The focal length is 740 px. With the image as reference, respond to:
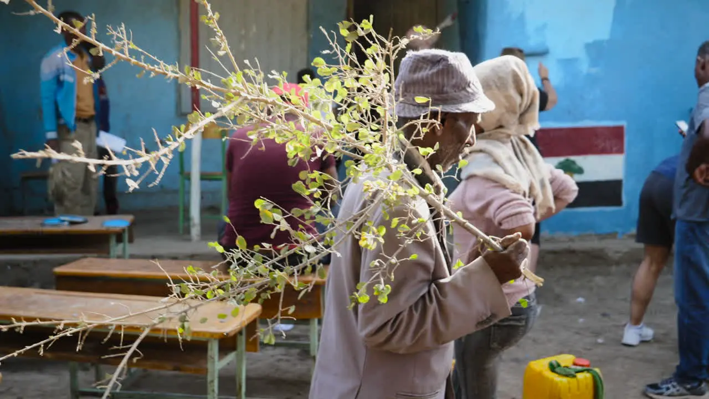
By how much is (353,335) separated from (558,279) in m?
5.21

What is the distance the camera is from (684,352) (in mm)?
4277

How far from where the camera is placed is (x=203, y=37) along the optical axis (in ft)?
26.6

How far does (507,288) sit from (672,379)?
2.34m

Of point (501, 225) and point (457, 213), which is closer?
point (457, 213)

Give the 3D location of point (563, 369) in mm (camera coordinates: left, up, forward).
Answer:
(-966, -787, 3410)

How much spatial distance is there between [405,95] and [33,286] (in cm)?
522

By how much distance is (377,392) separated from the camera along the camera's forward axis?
1.88 m

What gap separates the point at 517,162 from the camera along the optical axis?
8.79 ft

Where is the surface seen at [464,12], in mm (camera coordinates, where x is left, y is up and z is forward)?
(-1091, 1855, 7305)

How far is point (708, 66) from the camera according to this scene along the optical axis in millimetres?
4289

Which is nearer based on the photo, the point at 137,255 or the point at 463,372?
the point at 463,372

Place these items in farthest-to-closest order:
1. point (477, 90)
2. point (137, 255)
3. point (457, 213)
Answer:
point (137, 255) > point (477, 90) > point (457, 213)

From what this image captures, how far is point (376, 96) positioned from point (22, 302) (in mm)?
2912

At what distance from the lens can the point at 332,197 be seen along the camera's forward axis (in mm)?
1485

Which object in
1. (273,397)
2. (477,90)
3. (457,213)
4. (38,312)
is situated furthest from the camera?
(273,397)

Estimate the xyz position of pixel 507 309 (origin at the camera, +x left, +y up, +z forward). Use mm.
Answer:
(-387, -278, 1864)

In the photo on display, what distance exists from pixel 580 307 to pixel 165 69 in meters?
5.46

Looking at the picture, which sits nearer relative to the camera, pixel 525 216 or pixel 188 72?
pixel 188 72

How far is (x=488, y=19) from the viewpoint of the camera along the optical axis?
679 centimetres

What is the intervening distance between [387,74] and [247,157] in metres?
2.49

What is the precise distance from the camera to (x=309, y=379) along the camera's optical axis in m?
4.77

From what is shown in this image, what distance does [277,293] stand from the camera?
13.4 ft
